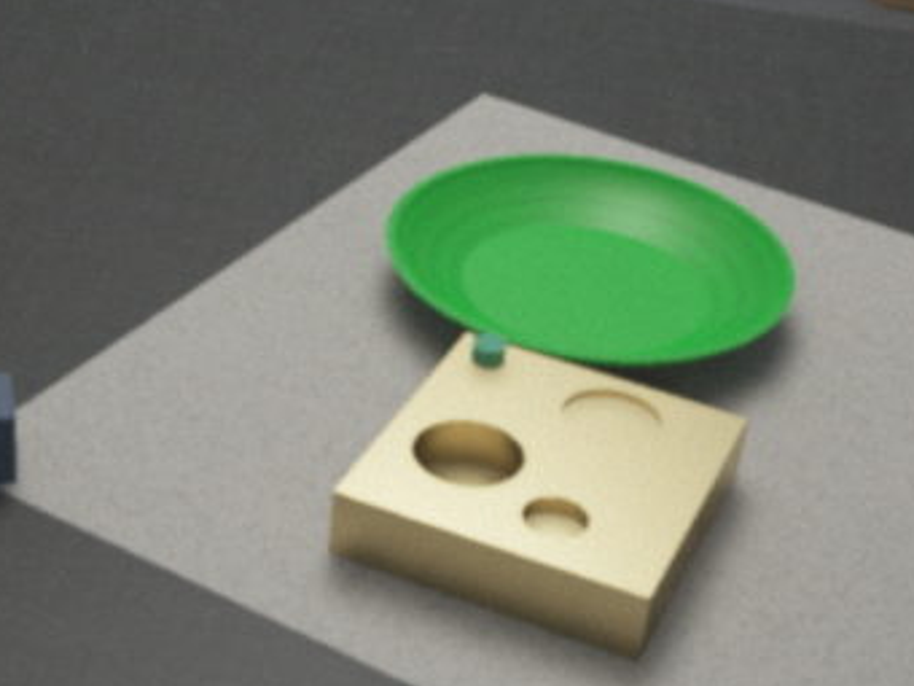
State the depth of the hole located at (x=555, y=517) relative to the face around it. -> around 0.3 inches
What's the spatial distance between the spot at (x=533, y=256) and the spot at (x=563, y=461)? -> around 6.5 inches
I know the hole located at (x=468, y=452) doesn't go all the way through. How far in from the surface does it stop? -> around 0.6 inches
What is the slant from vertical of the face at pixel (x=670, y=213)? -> around 61 degrees
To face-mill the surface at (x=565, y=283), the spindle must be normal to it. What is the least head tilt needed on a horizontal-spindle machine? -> around 90 degrees
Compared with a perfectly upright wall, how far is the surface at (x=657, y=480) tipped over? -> around 90 degrees
